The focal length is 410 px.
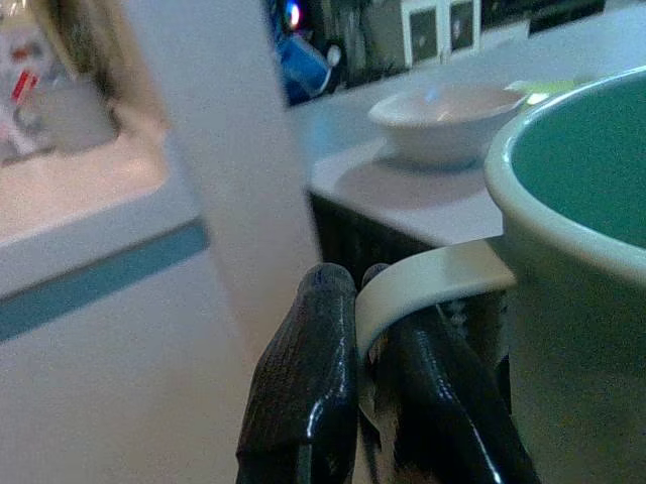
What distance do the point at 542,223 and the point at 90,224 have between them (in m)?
0.312

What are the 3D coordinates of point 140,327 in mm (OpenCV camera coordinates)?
(-166, 76, 364)

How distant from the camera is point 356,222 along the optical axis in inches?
16.68

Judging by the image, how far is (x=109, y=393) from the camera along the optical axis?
0.378 metres

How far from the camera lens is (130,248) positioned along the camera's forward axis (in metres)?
0.318

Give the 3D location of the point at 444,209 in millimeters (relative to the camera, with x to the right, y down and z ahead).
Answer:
(115, -32, 401)

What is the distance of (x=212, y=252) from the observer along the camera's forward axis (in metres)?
0.363

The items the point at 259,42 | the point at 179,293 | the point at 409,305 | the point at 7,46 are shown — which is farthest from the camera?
the point at 7,46

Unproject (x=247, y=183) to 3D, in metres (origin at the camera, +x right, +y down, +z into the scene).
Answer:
(-0.068, -0.050, 0.349)

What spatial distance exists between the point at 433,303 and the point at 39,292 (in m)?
0.335

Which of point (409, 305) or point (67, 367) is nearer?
point (409, 305)

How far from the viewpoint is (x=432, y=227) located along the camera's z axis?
0.375 metres

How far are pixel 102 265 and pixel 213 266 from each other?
0.089 meters

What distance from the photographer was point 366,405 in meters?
0.080

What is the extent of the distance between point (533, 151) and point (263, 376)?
75mm

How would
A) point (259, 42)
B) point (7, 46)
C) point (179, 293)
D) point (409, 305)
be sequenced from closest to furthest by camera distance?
point (409, 305), point (259, 42), point (179, 293), point (7, 46)

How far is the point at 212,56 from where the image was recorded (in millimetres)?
296

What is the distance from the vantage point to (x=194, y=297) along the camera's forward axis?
1.237ft

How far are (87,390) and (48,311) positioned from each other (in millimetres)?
93

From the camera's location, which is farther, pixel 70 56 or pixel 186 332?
pixel 70 56

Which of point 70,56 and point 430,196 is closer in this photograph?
point 430,196

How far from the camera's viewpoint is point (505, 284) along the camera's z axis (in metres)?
0.074
